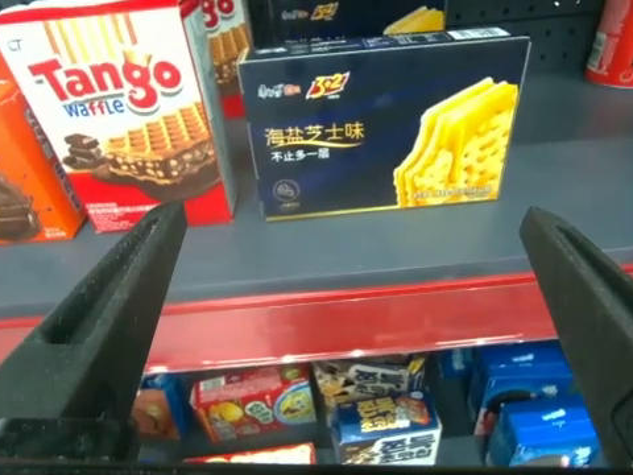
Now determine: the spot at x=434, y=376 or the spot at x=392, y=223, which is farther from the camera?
spot at x=434, y=376
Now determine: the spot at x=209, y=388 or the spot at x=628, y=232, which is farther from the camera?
spot at x=209, y=388
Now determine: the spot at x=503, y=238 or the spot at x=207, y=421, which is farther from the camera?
spot at x=207, y=421
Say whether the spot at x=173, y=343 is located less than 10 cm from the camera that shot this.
no
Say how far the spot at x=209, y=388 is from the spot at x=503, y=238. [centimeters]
41.6
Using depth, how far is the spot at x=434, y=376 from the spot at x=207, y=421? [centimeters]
31.1
